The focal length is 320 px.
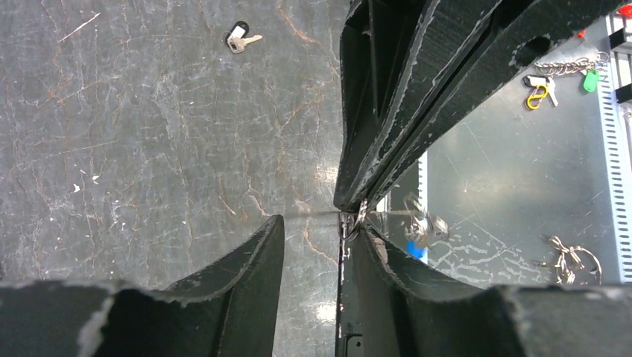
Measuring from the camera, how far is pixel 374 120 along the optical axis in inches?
4.55

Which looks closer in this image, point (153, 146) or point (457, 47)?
point (457, 47)

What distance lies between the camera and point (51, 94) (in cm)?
42.6

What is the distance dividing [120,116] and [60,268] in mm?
205

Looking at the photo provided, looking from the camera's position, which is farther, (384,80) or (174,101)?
(174,101)

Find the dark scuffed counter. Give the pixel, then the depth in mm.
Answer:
(149, 148), 434 mm

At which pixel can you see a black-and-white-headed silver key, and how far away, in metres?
(237, 42), 0.476 metres

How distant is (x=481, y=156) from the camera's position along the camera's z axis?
20.27 inches

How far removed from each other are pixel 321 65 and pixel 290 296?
1.132 feet

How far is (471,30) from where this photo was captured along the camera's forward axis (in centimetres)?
8.5

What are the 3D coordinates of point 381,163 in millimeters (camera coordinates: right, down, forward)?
(21, -5, 112)

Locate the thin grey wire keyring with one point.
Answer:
[361, 212]

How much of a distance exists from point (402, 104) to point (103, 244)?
1.444ft

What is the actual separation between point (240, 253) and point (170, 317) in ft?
0.181

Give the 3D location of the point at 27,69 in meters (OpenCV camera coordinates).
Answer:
(-0.393, -0.147, 0.427)

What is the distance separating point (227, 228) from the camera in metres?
0.432

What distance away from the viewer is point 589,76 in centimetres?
57.8

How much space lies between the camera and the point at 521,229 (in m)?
0.502

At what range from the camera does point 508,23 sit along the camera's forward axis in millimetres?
84

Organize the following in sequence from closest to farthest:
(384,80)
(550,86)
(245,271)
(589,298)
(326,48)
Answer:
(589,298) → (245,271) → (384,80) → (326,48) → (550,86)
